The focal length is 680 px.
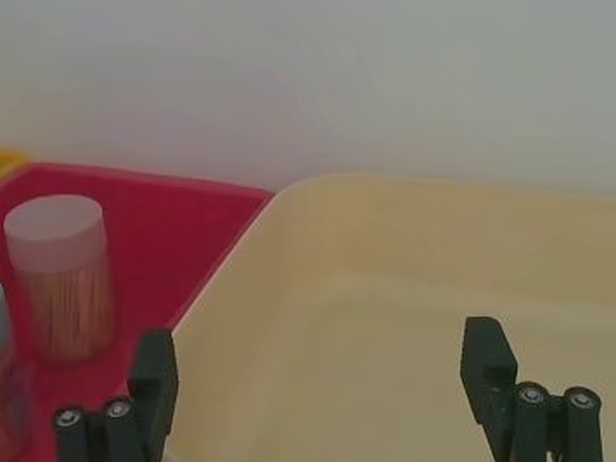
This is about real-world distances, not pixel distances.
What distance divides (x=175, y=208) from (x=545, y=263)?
0.727ft

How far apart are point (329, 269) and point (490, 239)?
0.099 metres

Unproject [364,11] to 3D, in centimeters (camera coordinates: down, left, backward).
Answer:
(-12.2, -3.1, -37.3)

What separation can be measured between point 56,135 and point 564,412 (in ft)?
1.362

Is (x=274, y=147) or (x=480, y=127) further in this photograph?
(x=274, y=147)

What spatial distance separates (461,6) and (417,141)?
0.082m

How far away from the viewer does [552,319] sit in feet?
1.320

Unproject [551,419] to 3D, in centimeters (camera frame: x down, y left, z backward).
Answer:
(4.1, -5.2, -14.8)

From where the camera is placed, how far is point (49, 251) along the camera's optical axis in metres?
0.330

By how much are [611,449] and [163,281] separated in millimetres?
269

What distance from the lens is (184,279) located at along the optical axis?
433 mm

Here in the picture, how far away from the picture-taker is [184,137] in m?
0.448

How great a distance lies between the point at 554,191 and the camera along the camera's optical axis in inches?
15.54

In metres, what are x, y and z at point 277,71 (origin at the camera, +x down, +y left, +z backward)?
(-0.096, 0.018, -0.407)

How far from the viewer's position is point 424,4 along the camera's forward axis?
0.362m

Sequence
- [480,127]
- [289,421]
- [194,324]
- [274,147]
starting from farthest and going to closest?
1. [274,147]
2. [480,127]
3. [289,421]
4. [194,324]

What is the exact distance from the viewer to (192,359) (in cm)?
29.0

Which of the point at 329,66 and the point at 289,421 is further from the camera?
the point at 329,66

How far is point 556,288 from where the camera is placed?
40.2 cm

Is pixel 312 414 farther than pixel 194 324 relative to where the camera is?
Yes

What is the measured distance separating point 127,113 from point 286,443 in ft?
0.799

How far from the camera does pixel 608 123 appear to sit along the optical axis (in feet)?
1.203

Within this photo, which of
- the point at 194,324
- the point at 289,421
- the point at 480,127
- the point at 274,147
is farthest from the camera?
the point at 274,147
